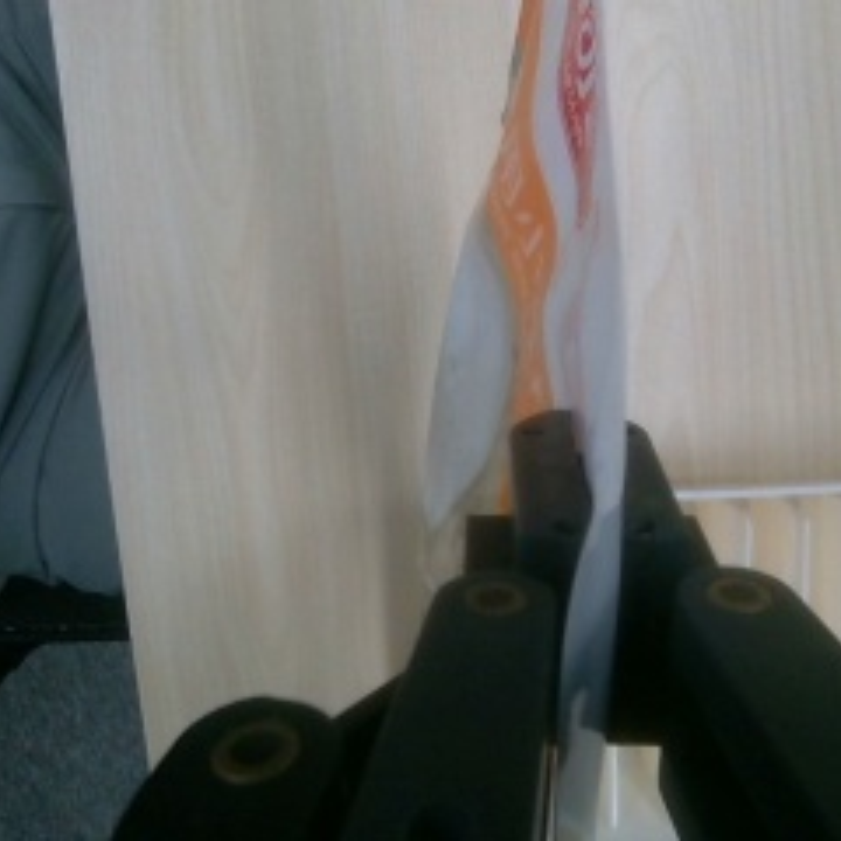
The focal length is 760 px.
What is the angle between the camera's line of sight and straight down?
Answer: 7°
